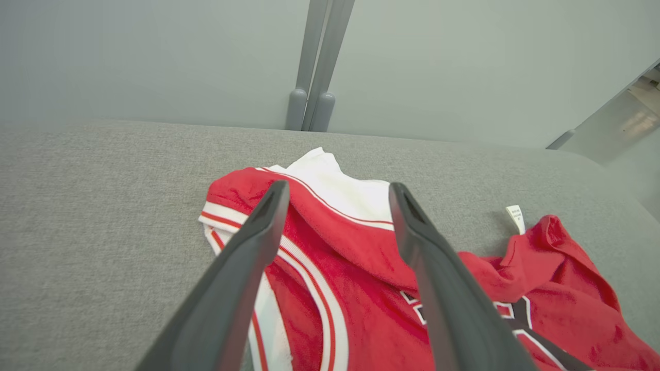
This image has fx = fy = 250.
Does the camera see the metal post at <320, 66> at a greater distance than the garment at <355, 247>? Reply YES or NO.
YES
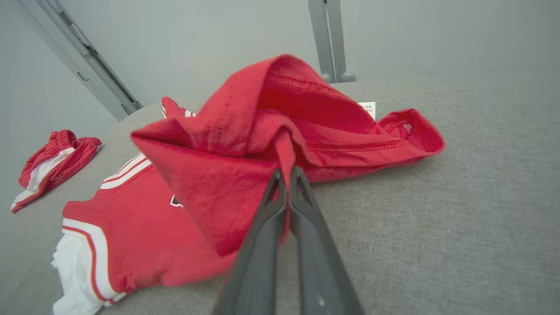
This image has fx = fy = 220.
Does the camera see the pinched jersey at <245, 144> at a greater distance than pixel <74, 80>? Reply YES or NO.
NO
